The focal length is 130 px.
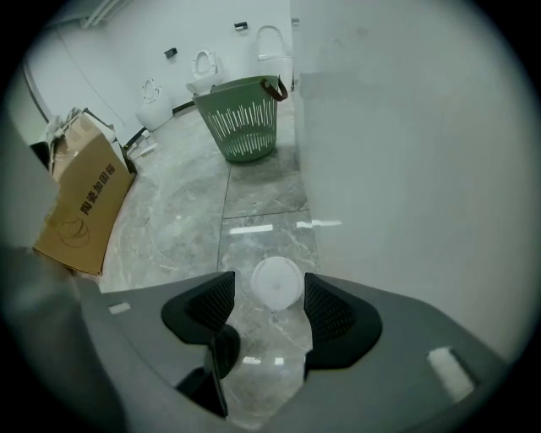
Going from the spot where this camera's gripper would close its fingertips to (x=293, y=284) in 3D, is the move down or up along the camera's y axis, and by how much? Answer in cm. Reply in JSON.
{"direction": "down", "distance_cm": 13.6}

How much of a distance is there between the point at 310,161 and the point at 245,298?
1.319 feet

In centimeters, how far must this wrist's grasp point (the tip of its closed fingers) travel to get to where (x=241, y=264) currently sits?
26.4

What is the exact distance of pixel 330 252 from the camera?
240mm

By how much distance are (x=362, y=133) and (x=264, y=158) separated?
0.493 m

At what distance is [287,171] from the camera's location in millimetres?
498

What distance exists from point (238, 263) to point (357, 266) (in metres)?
0.296

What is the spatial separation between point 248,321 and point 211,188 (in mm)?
483

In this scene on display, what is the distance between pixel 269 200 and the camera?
1.434ft

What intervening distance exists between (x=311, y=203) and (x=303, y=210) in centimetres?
4.4

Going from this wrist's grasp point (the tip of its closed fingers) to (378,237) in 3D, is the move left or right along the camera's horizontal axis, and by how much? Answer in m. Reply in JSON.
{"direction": "right", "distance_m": 0.110}

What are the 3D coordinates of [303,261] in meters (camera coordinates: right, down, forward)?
(0.086, 0.137, 0.327)

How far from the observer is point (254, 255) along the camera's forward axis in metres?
0.349

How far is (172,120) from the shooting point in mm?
1358

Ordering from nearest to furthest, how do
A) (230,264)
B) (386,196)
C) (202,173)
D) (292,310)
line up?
(386,196) → (292,310) → (230,264) → (202,173)

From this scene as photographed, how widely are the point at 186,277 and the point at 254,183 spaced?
1.323 feet

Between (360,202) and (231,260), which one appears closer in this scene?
(360,202)

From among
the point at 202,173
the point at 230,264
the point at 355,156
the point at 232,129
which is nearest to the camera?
the point at 355,156

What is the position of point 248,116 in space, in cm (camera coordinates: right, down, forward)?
(-7.7, -31.6, 36.4)

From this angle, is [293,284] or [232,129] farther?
[232,129]

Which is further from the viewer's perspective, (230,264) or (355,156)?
(230,264)

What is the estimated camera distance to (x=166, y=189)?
1.778 feet

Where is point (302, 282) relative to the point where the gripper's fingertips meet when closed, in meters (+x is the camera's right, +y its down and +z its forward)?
(0.087, 0.130, 0.194)

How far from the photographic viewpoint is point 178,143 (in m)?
0.806

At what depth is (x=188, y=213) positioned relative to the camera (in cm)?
44.7

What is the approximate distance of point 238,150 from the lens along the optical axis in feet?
1.585

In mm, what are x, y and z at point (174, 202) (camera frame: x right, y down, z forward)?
(-426, -39, 485)
